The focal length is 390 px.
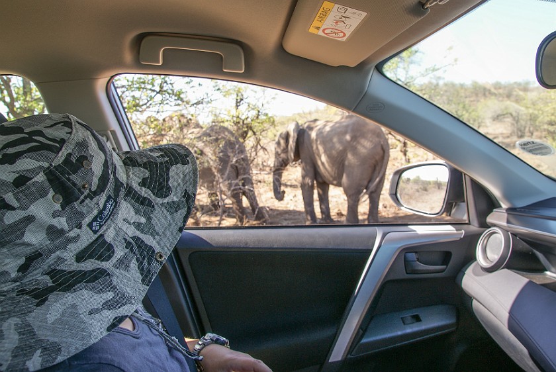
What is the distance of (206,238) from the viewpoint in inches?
82.0

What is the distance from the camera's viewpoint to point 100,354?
2.83 feet

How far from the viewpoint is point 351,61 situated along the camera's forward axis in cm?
174

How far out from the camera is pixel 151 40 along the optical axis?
1.74 metres

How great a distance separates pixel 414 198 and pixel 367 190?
2.62 meters

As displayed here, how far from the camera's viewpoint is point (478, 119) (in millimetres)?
4395

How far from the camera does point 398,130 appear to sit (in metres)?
1.85

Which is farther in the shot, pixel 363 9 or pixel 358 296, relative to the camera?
pixel 358 296

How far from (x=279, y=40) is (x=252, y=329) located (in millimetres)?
1457

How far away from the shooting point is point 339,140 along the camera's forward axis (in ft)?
19.6

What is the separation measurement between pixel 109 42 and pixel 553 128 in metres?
3.25

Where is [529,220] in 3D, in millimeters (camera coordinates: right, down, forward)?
(1052, 145, 1634)

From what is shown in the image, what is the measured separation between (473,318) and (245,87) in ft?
10.8

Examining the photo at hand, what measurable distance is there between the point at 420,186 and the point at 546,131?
117 cm

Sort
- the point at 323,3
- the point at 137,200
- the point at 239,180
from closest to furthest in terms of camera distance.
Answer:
the point at 137,200
the point at 323,3
the point at 239,180

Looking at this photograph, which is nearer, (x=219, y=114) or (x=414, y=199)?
(x=414, y=199)

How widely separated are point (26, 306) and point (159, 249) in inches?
14.7

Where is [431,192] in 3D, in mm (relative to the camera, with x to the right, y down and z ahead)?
(1135, 51, 2879)

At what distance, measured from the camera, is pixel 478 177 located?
182 centimetres

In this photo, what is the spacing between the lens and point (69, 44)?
1.69 meters

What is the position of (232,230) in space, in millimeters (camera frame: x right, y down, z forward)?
(-249, 242, 2145)

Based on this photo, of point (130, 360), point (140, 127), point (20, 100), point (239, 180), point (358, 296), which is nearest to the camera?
point (130, 360)
